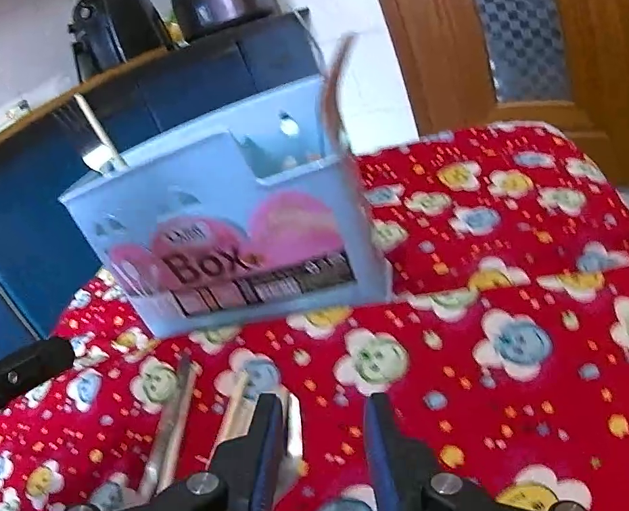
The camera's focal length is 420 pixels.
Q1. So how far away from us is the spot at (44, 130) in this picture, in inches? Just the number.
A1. 23.9

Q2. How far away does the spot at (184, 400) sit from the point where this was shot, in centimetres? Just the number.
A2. 23.3

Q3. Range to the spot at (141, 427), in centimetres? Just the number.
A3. 23.2

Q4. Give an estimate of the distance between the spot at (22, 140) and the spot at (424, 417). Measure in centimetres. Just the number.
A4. 73.5

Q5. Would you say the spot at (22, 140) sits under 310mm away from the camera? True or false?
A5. False.

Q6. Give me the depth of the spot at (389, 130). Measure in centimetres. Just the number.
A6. 147.5

